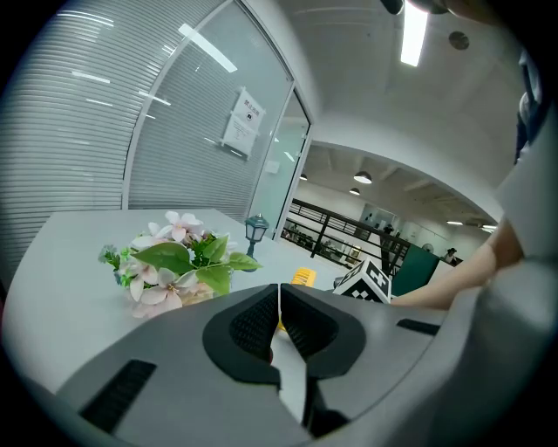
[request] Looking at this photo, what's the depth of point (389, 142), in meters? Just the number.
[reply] 1.612
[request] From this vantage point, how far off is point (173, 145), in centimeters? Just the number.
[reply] 56.0
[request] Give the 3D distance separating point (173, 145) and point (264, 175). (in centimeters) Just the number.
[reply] 101.3
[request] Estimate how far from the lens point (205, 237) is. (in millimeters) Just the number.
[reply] 201
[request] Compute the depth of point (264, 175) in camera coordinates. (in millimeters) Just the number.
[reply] 1471
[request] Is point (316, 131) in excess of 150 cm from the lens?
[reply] Yes
